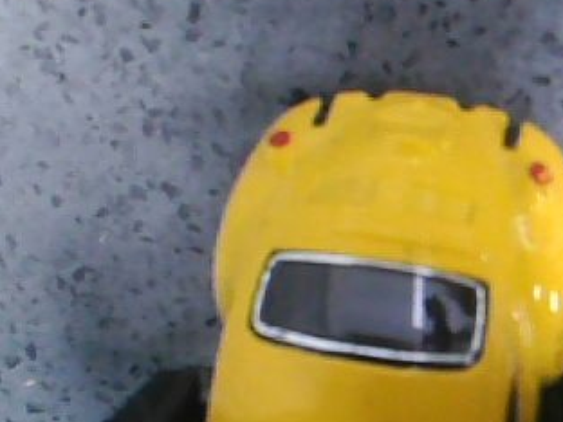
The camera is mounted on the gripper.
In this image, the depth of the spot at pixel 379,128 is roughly 106 mm.
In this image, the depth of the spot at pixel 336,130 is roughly 108 mm.
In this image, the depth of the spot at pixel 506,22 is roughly 115 mm.
